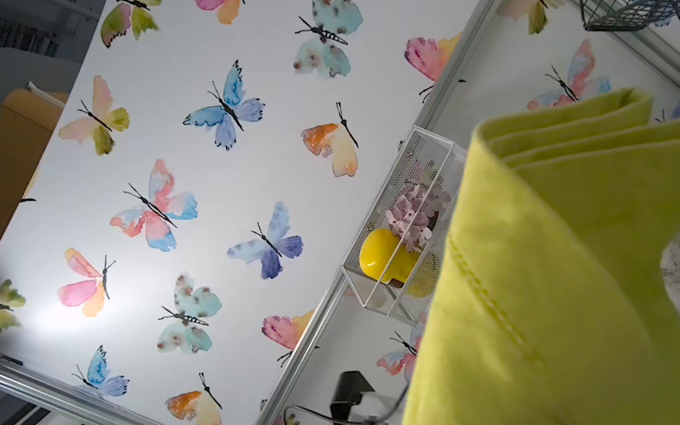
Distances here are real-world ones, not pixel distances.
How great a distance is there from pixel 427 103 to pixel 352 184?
0.617 ft

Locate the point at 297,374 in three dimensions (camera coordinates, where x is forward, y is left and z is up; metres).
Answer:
(0.757, 0.074, -0.283)

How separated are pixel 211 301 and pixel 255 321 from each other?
0.086m

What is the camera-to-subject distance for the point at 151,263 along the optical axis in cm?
80.0

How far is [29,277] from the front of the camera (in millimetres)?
808

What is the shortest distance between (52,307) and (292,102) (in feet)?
1.814

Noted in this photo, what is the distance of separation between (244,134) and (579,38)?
23.53 inches

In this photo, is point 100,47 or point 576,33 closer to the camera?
point 576,33

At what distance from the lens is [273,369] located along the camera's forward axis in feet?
2.651

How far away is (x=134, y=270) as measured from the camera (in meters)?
0.803

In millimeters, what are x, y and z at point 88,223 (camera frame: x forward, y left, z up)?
(798, 436, -23)

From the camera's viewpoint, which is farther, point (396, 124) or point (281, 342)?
point (281, 342)

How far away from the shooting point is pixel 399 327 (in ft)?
2.571

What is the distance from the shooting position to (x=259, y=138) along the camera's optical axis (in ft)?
2.487

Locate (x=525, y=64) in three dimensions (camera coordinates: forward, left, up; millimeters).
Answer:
(676, -323, 237)

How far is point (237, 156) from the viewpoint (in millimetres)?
767

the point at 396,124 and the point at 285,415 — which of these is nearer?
the point at 396,124

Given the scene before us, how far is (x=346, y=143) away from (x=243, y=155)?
18.3 cm

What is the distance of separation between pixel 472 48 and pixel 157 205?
23.93 inches

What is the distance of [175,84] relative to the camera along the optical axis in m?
0.761

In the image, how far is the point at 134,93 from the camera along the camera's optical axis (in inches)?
30.26
